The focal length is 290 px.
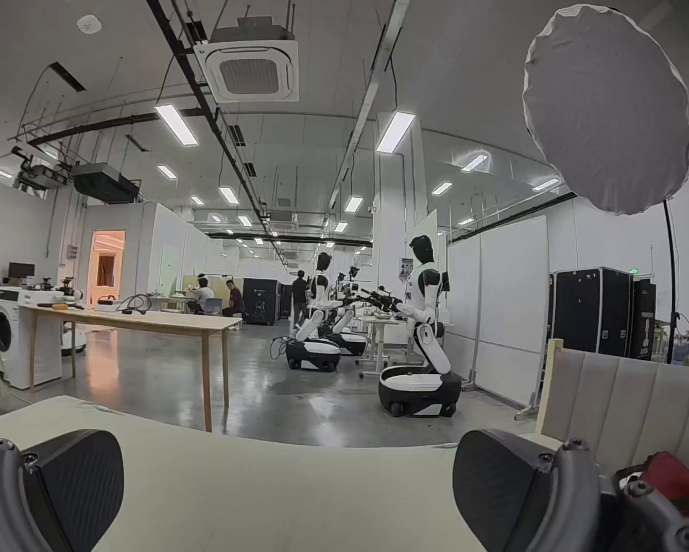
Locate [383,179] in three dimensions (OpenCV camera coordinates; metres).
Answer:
(0.889, -2.081, 6.177)

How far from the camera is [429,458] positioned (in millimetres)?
812

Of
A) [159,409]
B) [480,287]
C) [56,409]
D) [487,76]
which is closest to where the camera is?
[56,409]

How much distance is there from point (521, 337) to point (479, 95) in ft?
16.377

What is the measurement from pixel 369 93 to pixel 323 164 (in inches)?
163.12

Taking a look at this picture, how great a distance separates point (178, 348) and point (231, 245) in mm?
4397

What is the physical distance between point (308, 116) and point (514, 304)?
5.872 m

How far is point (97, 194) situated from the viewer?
16.366 ft

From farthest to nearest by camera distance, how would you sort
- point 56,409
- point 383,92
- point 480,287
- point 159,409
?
point 383,92 → point 480,287 → point 159,409 → point 56,409

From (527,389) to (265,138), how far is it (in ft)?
24.766

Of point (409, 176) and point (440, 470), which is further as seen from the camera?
point (409, 176)

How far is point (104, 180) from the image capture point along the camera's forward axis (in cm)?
467.1

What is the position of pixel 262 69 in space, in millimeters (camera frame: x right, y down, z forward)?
(-756, -2194, 2513)

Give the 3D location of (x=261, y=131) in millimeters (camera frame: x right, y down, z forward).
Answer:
(-1976, -3720, 6674)

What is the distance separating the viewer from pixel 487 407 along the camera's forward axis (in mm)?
2465

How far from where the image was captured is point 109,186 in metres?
4.920

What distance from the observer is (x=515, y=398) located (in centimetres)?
242.6

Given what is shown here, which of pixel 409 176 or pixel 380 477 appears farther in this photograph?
pixel 409 176

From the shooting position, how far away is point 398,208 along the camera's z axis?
6118mm

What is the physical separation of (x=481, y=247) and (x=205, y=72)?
363.6 centimetres

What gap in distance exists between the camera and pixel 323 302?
3684mm

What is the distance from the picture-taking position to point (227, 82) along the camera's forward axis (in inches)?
103.71

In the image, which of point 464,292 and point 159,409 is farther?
point 464,292
